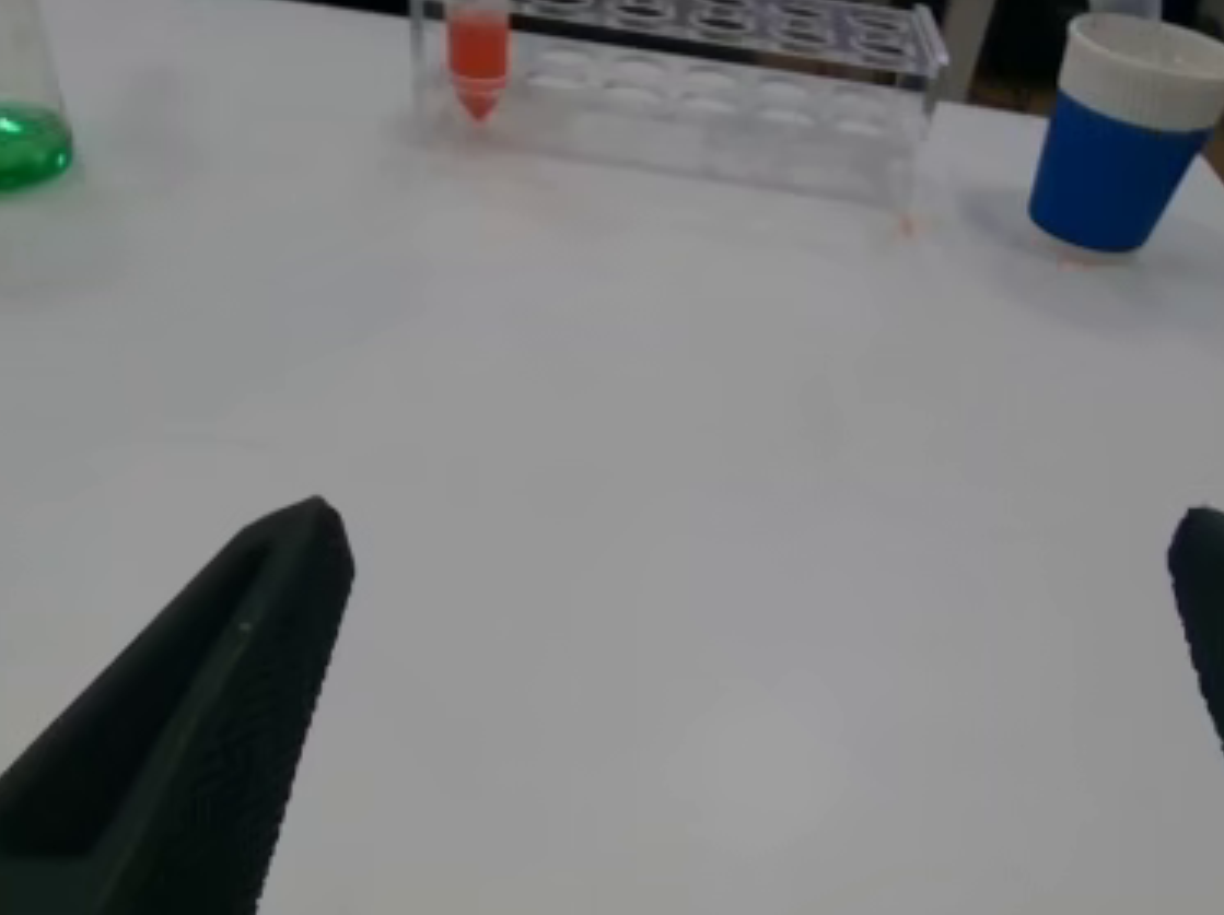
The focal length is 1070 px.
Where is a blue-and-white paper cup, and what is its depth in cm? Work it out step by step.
Pixel: (1153, 77)
Endpoints: (1052, 119), (1196, 152)
Apparent span = √((1196 − 1052)² + (152 − 119)²) = 148 px
True span ≈ 6.3 cm
Distance from the camera = focal length × true span ÷ apparent span = 1070 × 6.3 ÷ 148 = 45.5 cm
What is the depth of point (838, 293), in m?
0.450
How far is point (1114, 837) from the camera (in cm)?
26.7
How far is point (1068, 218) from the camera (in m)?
0.494
